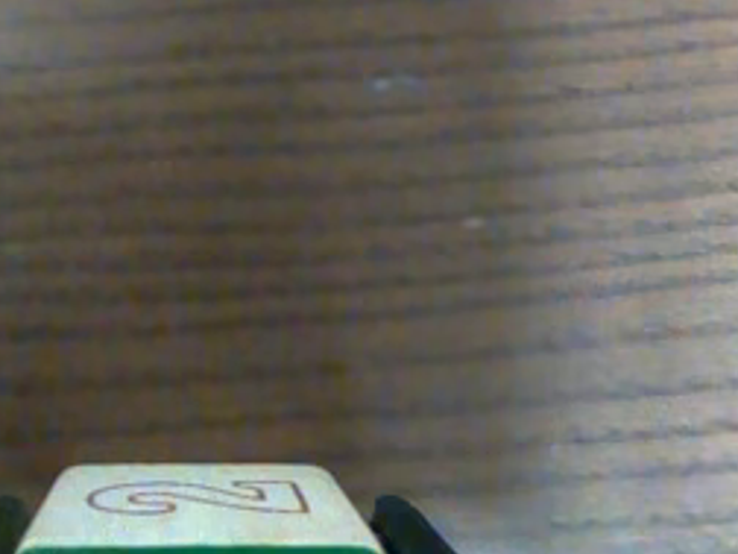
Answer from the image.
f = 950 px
In this image, the depth of the surface at <642, 95> is roughly 0.109 m.
The z-distance from the camera to the surface at <417, 282> is 0.106 m.
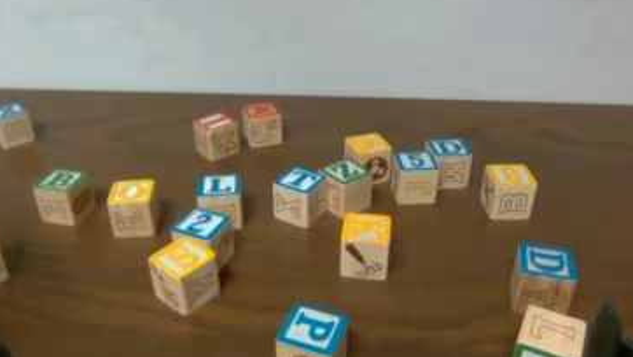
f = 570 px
In this image, the depth of the surface at <48, 300> is roughly 0.344 m.
The z-distance from the camera to the surface at <443, 352> is 0.314 m.
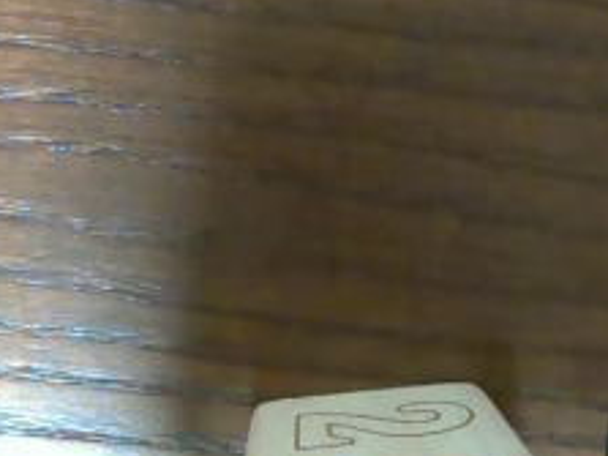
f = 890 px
In this image, the depth of the surface at <208, 350> is roughly 0.111 m.
The z-distance from the camera to the surface at <453, 359> is 0.111 m.
